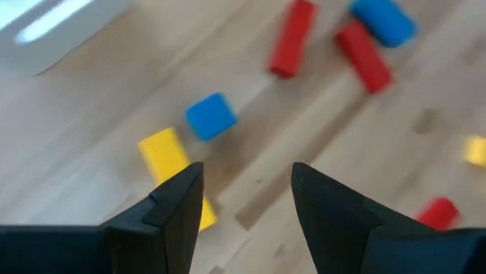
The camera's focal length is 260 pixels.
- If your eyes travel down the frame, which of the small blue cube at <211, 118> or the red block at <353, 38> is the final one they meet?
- the small blue cube
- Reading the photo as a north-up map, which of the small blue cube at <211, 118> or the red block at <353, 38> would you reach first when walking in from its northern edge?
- the red block
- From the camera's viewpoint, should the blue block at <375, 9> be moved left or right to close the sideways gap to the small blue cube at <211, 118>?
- left
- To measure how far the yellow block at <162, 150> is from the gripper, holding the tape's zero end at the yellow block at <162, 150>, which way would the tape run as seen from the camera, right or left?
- right
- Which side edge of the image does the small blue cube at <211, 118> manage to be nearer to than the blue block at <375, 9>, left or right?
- left
